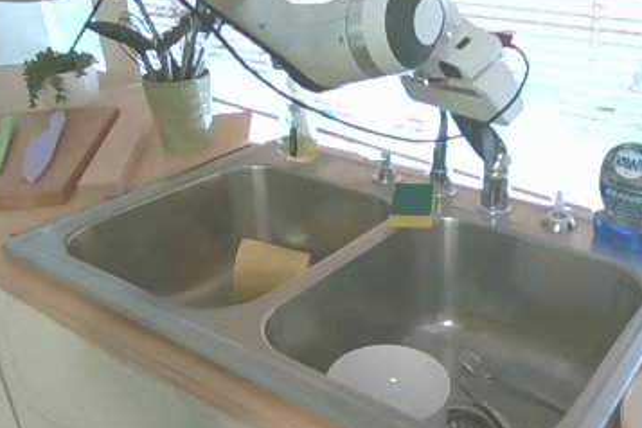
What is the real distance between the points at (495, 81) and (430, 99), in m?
0.146
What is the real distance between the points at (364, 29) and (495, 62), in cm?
17.7
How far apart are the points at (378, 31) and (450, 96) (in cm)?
20.0
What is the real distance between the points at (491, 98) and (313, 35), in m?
0.213
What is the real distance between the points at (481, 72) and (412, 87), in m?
0.166
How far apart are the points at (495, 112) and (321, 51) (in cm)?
21.5
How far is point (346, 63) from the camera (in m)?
0.746
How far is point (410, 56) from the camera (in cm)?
72.6
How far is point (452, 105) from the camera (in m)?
0.903
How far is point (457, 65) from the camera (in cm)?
80.0
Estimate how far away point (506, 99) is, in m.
0.823
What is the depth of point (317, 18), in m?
0.752
